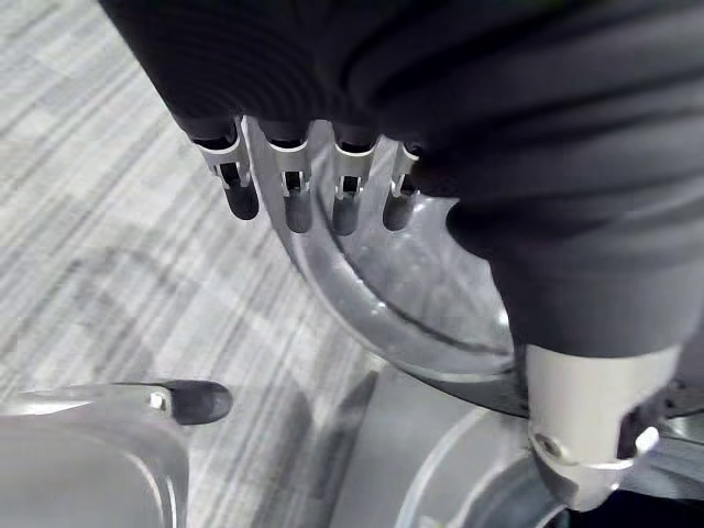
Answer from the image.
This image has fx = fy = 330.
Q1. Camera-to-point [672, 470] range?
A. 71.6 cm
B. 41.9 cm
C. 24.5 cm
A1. C. 24.5 cm

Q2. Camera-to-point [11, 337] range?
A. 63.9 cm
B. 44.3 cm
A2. B. 44.3 cm

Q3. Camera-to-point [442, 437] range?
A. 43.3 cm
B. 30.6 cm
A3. A. 43.3 cm

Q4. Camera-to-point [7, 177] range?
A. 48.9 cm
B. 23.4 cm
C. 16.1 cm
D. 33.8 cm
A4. A. 48.9 cm

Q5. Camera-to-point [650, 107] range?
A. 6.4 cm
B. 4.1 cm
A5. B. 4.1 cm

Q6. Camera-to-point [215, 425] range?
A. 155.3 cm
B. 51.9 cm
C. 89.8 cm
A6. B. 51.9 cm

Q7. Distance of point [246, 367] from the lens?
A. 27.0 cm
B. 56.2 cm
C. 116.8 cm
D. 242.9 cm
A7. B. 56.2 cm

